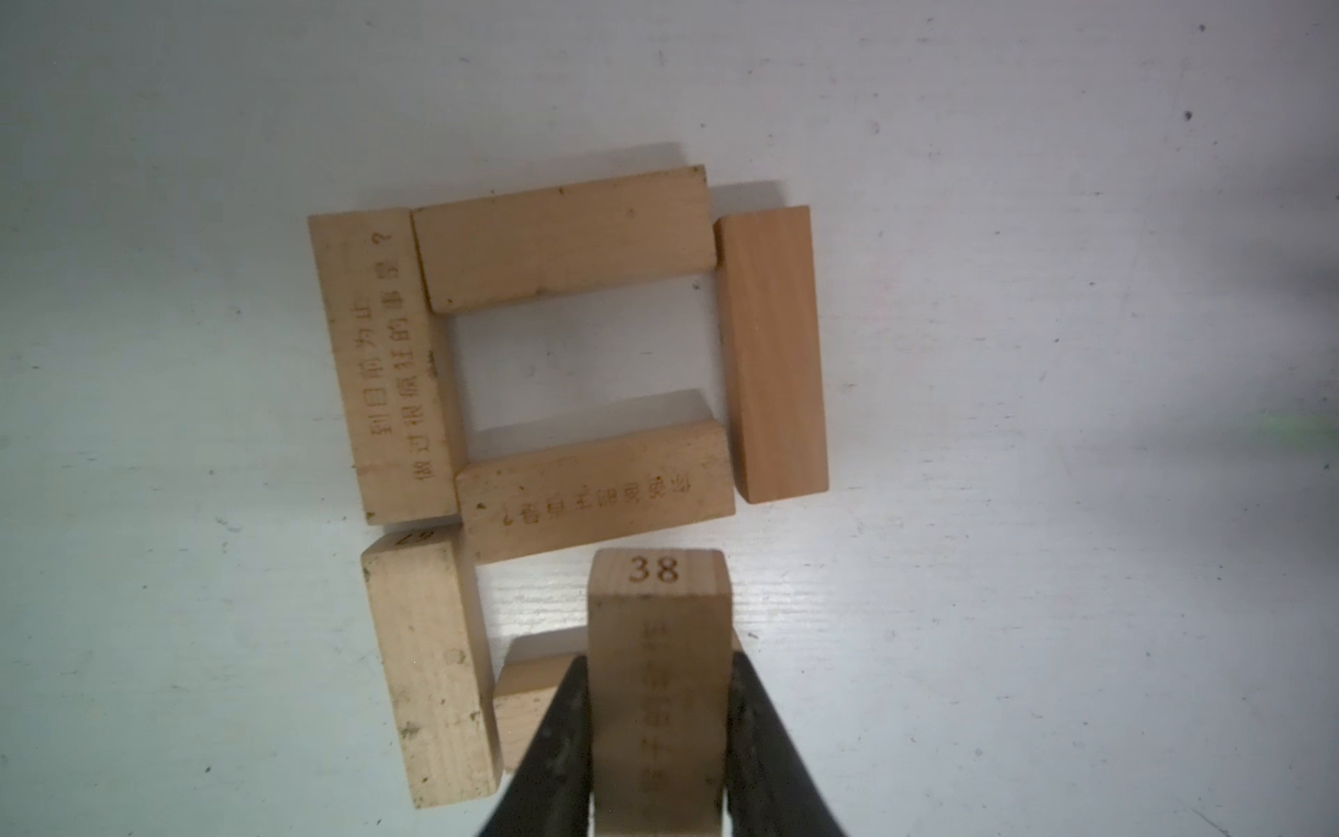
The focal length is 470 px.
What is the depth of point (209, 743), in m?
0.140
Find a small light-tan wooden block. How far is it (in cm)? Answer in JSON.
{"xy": [602, 234], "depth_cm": 12.1}
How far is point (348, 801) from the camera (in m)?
0.148
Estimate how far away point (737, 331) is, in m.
0.128
